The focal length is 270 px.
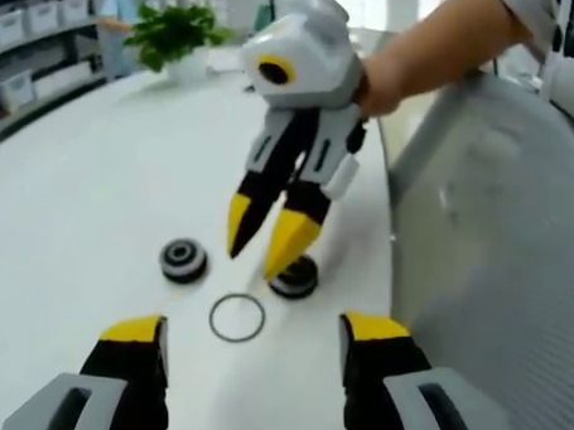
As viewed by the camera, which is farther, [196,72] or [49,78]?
[49,78]

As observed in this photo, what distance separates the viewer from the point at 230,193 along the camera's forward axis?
317mm

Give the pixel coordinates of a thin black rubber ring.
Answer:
(239, 318)

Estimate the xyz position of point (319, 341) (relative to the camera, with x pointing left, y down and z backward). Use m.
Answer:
(-0.027, 0.094, -0.185)

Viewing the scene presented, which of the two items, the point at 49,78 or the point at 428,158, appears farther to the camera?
the point at 49,78

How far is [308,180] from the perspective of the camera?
175 mm

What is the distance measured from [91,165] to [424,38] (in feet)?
1.707

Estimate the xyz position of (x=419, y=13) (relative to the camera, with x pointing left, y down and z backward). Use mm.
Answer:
(-2281, -3095, -3004)

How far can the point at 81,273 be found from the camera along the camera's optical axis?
20.9cm

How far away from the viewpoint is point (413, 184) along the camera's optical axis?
0.332 metres

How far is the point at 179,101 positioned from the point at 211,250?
549 mm

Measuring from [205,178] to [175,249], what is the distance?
0.144m

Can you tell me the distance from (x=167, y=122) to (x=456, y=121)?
52.7cm

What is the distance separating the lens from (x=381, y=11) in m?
3.178

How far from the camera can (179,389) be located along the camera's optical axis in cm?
14.7

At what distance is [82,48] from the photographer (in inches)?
67.74

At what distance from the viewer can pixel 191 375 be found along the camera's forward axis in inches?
6.17

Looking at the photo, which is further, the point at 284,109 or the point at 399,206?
the point at 399,206
